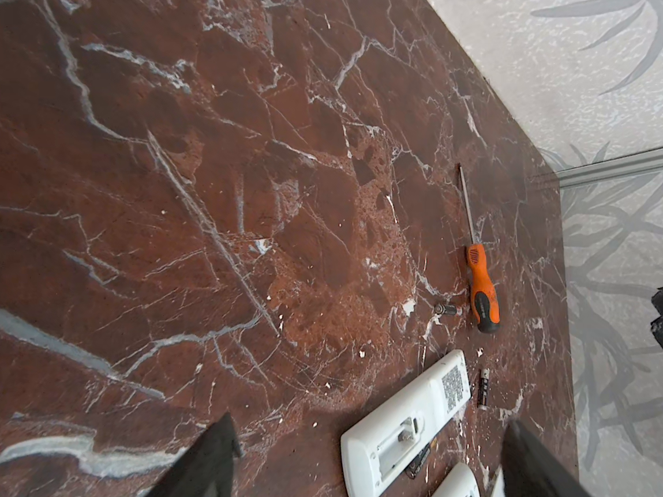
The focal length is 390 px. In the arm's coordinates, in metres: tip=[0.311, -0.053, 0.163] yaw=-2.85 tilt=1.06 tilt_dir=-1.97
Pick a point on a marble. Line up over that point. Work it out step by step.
Marble: pixel (140, 217)
Going straight down, the gripper lands at: (125, 394)
Gap right in the image ~ -0.005 m, ignoring height (the point only appears right of the landing spot because of the viewpoint)
Gap up in the image ~ 0.083 m
Image right, in the arm's axes = (cos(yaw), sin(yaw)) = (cos(-2.85), sin(-2.85)) = (-0.958, -0.287)
Image up, in the arm's axes = (-sin(yaw), cos(yaw)) = (0.287, -0.958)
Move = gap right * image right + gap up * image up = -0.005 * (-0.958, -0.287) + 0.083 * (0.287, -0.958) = (0.029, -0.078) m
Goal = tip + move = (0.311, -0.053) + (0.029, -0.078) = (0.340, -0.131) m
Length of the move = sqrt(0.029**2 + (-0.078)**2) = 0.083 m
Lined up before moving (within 0.02 m)? 0.083 >= 0.02, so no
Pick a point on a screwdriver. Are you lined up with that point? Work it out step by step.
Screwdriver: pixel (482, 293)
Going straight down, the gripper lands at: (125, 394)
Gap right in the image ~ 0.375 m
Gap up in the image ~ 0.072 m
Image right, in the arm's axes = (cos(yaw), sin(yaw)) = (cos(-2.85), sin(-2.85)) = (-0.958, -0.287)
Image up, in the arm's axes = (-sin(yaw), cos(yaw)) = (0.287, -0.958)
Move = gap right * image right + gap up * image up = 0.375 * (-0.958, -0.287) + 0.072 * (0.287, -0.958) = (-0.339, -0.177) m
Goal = tip + move = (0.311, -0.053) + (-0.339, -0.177) = (-0.028, -0.230) m
Length of the move = sqrt((-0.339)**2 + (-0.177)**2) = 0.382 m
Lined up (within 0.02 m)? 0.382 >= 0.02, so no
